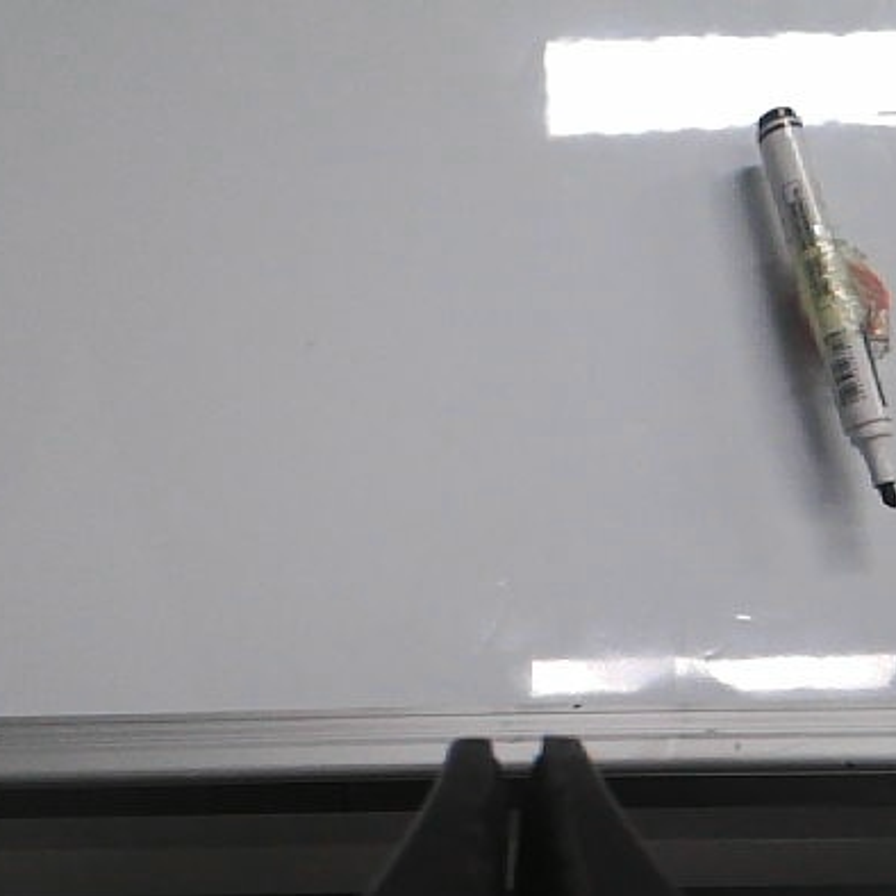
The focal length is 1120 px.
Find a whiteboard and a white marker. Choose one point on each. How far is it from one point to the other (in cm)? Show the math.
Whiteboard: pixel (299, 353), depth ≈ 36.6 cm
White marker: pixel (835, 308), depth ≈ 35.1 cm
Offset across the image ≈ 17.1 cm
Depth offset = 36.6 - 35.1 = 1.5 cm
Distance = sqrt(offset across the image^2 + depth offset^2) = sqrt(17.1^2 + 1.5^2) = 17.2 cm
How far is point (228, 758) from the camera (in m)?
0.335
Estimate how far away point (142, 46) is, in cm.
39.1
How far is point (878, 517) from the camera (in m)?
0.363
